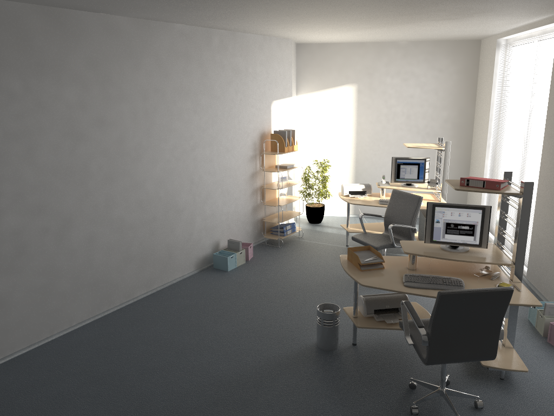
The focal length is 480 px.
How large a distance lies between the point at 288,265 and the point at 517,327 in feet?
9.20

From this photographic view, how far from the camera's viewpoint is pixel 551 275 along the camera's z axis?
513 cm

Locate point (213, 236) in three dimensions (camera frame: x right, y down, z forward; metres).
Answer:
(-0.84, 0.39, 6.39)

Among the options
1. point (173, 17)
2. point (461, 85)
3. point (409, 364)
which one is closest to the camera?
point (409, 364)

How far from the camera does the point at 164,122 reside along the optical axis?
5407mm

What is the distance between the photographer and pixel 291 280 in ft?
19.2

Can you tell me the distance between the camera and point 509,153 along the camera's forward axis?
260 inches

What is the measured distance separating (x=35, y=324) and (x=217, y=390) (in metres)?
1.91

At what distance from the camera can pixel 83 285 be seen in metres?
4.79

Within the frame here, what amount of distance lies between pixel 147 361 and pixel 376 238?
9.63ft

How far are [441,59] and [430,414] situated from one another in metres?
6.14

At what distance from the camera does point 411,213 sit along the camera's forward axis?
5.59 metres

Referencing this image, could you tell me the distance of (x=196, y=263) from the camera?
6163 mm

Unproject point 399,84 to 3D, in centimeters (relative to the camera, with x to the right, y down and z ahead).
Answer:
(206, -208, 807)

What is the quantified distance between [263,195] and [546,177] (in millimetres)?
3727

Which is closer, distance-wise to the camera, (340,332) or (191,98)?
(340,332)

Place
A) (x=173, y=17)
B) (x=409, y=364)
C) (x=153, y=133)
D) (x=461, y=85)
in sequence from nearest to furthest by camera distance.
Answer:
(x=409, y=364) → (x=173, y=17) → (x=153, y=133) → (x=461, y=85)

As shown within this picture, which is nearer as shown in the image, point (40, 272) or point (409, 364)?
point (409, 364)

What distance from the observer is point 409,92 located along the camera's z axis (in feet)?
26.5

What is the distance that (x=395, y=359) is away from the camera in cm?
415

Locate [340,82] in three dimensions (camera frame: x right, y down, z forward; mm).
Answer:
(1083, -2142, 8171)

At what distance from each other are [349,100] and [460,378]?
542 centimetres

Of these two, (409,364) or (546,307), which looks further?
(546,307)
